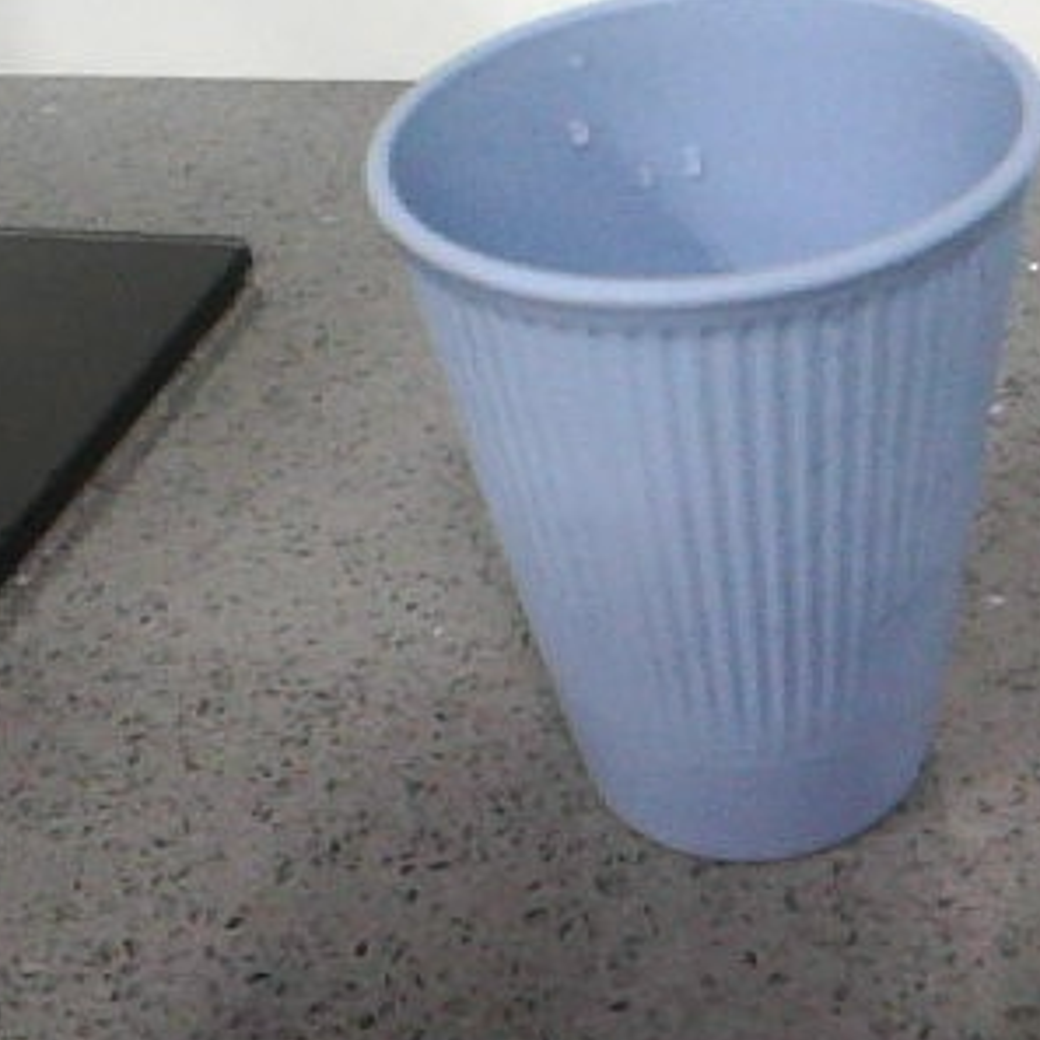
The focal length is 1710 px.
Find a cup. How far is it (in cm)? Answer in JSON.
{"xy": [705, 222], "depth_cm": 24.5}
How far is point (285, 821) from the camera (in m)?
0.271
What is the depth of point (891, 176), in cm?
22.9
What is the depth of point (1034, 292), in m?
0.365
